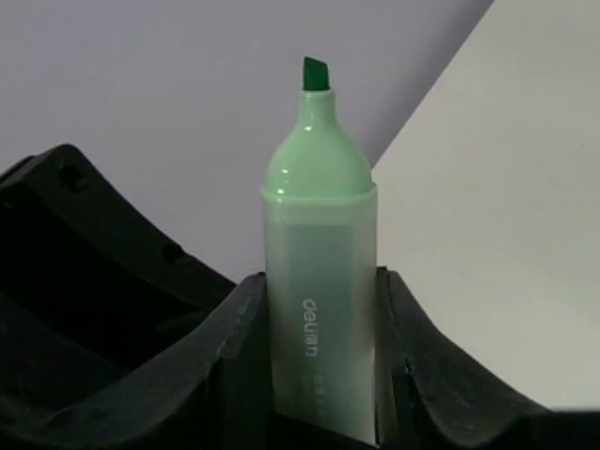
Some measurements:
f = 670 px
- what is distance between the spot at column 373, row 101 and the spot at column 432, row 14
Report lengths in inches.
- I'd say 3.7 inches.
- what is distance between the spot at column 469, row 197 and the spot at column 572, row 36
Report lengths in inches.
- I'd say 5.7 inches.
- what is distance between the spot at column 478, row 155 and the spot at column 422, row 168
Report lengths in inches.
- I'd say 2.2 inches.
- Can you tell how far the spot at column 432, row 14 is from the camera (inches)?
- It's about 23.0 inches away.
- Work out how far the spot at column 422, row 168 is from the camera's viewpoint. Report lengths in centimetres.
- Depth: 55.1 centimetres.
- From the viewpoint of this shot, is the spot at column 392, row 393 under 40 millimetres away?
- nope
